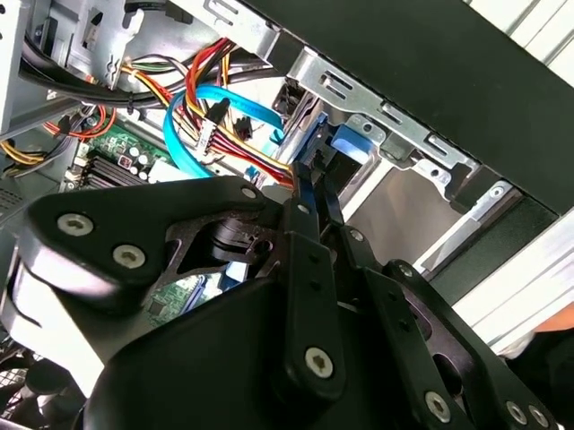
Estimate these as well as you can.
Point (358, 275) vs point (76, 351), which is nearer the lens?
Point (76, 351)
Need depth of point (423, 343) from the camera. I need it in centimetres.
About 8.3 cm
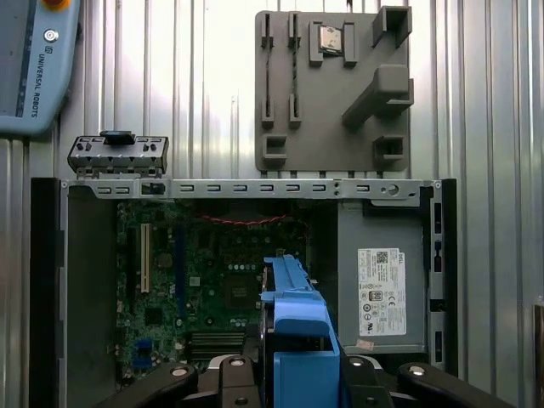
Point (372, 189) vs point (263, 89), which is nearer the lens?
Point (372, 189)
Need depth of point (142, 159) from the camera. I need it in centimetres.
About 32.0 cm
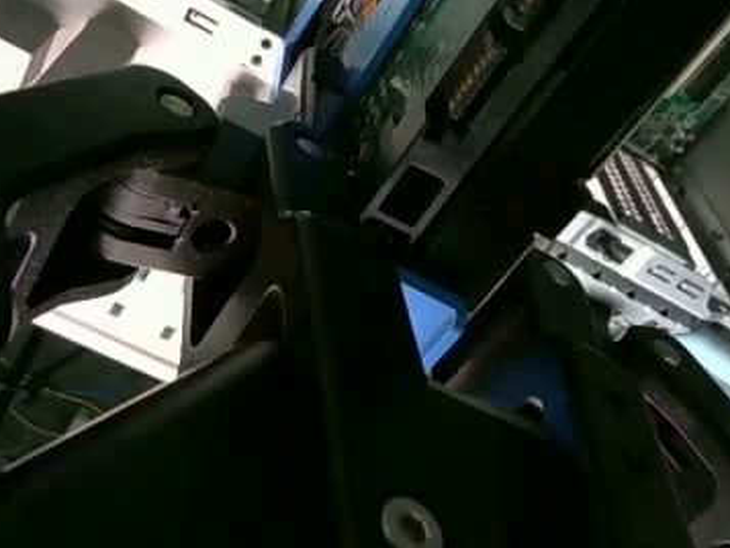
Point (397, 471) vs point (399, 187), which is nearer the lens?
Point (397, 471)
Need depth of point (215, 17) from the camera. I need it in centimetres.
About 26.4 cm
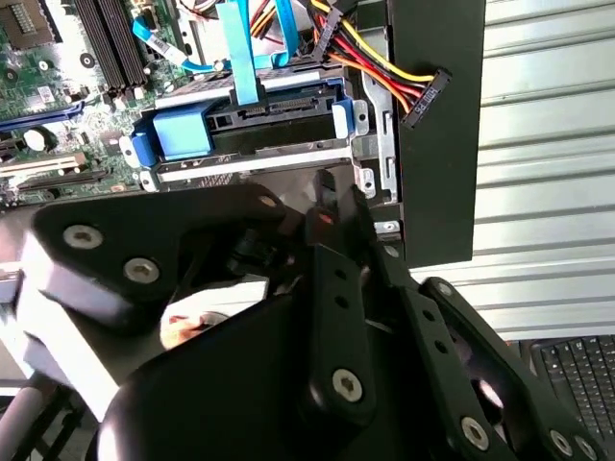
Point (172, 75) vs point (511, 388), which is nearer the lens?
Point (511, 388)
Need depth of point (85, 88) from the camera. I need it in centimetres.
About 33.2 cm
